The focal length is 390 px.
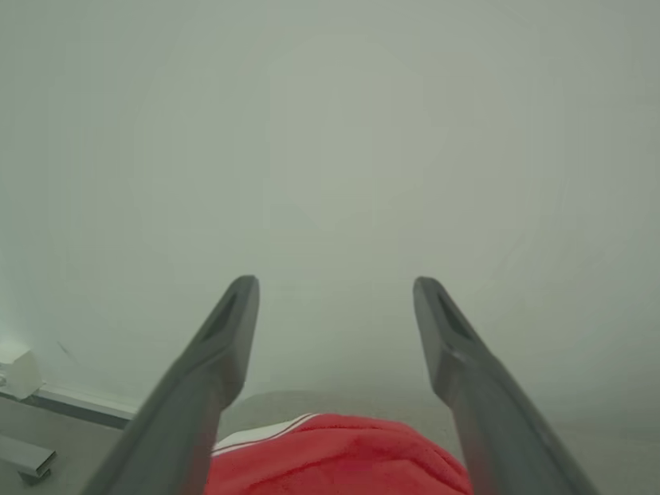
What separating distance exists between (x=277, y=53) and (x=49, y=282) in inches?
21.18

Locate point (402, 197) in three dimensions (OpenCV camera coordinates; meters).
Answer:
(0.082, -0.056, 0.437)

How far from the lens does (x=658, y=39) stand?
1.108ft

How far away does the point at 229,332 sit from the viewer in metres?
0.083

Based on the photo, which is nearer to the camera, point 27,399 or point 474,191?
point 474,191

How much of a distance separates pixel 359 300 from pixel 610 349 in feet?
0.963

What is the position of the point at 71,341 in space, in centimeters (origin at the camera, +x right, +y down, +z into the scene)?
(-46.7, 16.9, 66.7)

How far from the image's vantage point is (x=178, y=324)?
585mm

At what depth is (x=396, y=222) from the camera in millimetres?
448

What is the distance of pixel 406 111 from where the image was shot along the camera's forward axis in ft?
1.342

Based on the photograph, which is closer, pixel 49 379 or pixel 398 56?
pixel 398 56

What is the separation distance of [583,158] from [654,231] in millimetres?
104

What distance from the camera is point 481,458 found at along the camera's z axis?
0.066m

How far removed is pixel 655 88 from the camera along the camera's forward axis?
0.348 metres

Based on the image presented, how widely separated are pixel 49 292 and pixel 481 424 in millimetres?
766

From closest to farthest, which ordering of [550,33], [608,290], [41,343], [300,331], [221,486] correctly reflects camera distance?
[221,486] < [550,33] < [608,290] < [300,331] < [41,343]

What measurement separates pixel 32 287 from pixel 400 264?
635 millimetres

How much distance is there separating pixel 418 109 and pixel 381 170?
0.235 feet

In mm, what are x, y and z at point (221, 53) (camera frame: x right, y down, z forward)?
(-120, -217, 441)

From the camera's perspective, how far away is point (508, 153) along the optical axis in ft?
1.300

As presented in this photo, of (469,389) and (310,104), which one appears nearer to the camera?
(469,389)

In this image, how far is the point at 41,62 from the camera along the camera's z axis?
50.4 centimetres

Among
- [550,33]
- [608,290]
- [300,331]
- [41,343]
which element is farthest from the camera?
[41,343]
